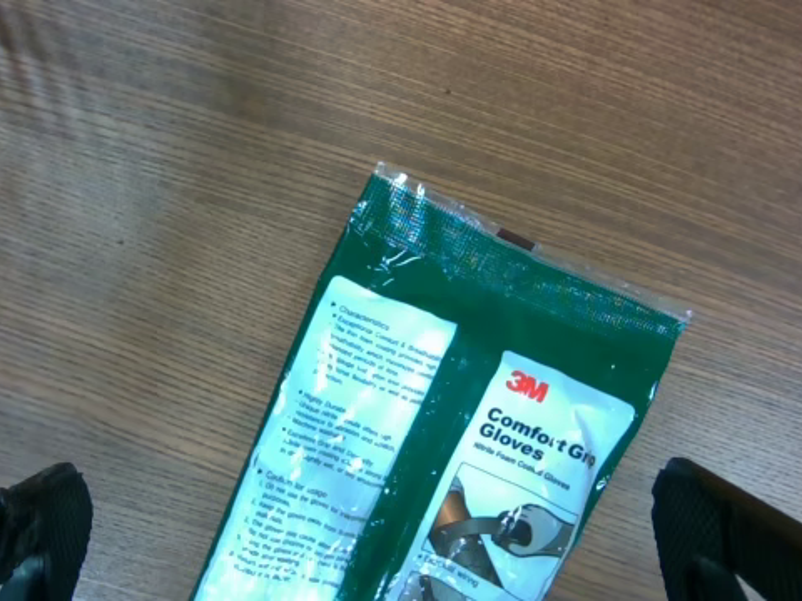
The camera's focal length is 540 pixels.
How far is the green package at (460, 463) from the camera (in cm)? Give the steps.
Actual span ≈ 13.4 cm
Endpoints: (280, 377), (584, 523)
Apparent span = √((584 - 280)² + (523 - 377)²) = 337 px
Distance from the camera = focal length · actual span / apparent span = 540 · 13.4 / 337 = 21.5 cm
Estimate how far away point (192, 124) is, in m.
0.212
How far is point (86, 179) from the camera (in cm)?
21.0
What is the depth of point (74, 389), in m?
0.211
